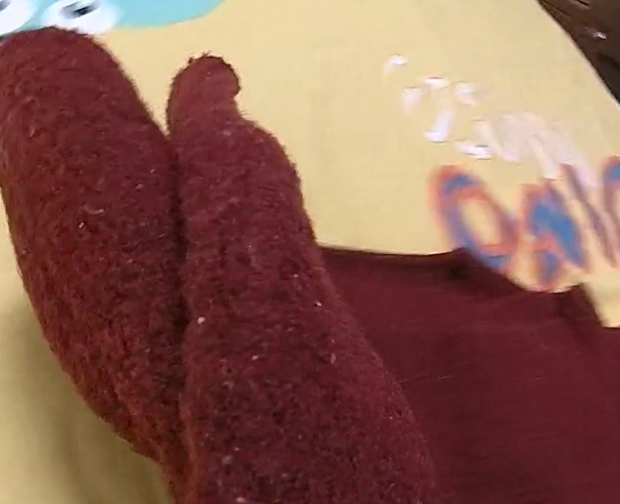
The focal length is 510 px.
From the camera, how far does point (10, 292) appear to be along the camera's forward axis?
0.794 ft

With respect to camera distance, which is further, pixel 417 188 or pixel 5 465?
pixel 417 188

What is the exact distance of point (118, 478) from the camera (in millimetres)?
211

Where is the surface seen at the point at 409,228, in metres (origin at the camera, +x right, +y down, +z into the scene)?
(0.068, -0.017, 0.355)

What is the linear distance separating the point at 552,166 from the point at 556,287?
17.9 cm

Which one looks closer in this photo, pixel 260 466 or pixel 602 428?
pixel 260 466

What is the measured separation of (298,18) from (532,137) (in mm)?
274

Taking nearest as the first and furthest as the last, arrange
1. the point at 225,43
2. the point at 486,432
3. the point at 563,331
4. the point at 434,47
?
the point at 486,432 → the point at 563,331 → the point at 225,43 → the point at 434,47

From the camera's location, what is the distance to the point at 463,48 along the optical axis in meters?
0.585

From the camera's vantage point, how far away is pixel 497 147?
469mm

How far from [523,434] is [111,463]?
232 mm

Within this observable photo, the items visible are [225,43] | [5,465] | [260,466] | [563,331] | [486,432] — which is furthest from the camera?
[225,43]

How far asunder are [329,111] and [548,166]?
0.250m

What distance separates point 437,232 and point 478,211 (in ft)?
0.188

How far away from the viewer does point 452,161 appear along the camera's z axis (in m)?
0.422

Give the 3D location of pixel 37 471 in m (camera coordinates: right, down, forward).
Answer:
(-0.131, 0.095, 0.200)

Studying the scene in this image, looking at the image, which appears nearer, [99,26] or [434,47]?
[99,26]

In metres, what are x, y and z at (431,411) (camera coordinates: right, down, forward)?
(0.066, 0.086, 0.264)

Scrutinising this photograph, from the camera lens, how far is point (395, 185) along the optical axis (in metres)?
0.376

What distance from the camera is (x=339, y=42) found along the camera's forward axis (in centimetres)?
47.1

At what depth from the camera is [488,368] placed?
0.297 m

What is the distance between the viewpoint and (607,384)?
0.318 m

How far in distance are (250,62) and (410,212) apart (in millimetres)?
182
